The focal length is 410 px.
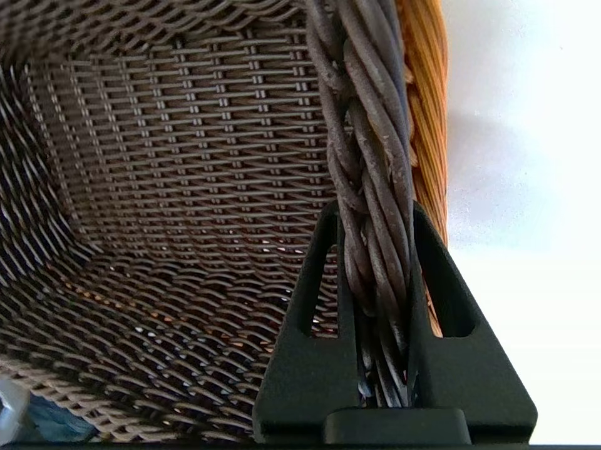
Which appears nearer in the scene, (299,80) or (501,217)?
(299,80)

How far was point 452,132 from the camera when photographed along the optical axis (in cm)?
23.4

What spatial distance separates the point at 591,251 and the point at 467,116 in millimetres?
109

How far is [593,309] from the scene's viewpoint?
0.240 metres

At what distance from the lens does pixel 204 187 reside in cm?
23.6

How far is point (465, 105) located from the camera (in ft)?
0.735

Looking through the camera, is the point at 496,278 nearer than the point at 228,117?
No

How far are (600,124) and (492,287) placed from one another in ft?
0.399

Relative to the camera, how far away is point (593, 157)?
20.4cm

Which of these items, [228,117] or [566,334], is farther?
[566,334]

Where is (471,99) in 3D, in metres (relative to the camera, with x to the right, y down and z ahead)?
(0.096, -0.071, 0.221)

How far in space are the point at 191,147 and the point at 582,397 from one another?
1.032 feet

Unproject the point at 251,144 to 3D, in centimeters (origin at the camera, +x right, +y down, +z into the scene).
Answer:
(-2.5, -4.2, 21.6)

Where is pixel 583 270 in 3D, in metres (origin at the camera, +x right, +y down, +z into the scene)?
(0.173, 0.028, 0.233)

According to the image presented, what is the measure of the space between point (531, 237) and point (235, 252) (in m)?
0.182

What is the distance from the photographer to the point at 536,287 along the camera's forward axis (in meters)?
0.252

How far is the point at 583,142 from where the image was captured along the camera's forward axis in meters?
0.203

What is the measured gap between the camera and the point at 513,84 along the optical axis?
0.680 feet

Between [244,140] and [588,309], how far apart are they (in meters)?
0.235

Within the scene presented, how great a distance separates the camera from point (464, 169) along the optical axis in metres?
0.241

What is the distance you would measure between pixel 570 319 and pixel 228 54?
262 millimetres
